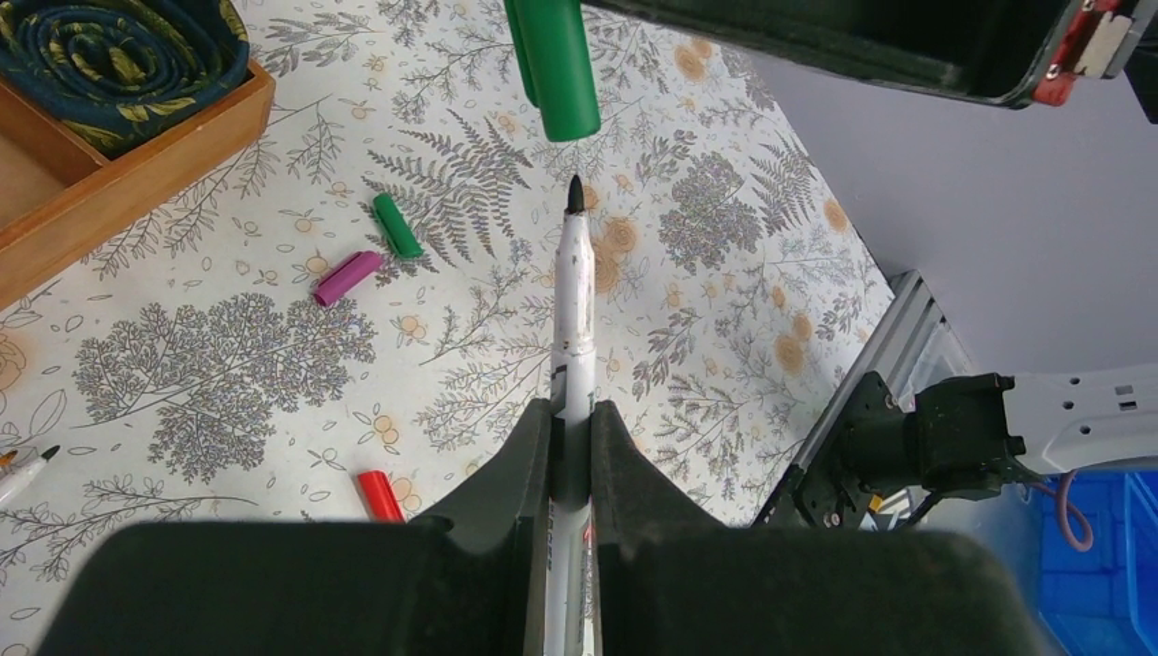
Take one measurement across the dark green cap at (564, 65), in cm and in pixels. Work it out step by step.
True size ≈ 1.3 cm
Edge pixels: (520, 74), (590, 61)
Size in pixels = √((590 - 520)² + (74 - 61)²) = 71 px
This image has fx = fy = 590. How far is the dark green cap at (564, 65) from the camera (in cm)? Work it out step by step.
Depth = focal length · true size / size in pixels = 590 · 1.3 / 71 = 10.8 cm
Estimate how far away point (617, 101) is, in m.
0.51
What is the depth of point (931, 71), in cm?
10.1
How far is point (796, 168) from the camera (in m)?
0.65
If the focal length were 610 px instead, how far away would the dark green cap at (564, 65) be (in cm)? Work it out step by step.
Depth = focal length · true size / size in pixels = 610 · 1.3 / 71 = 11.2 cm
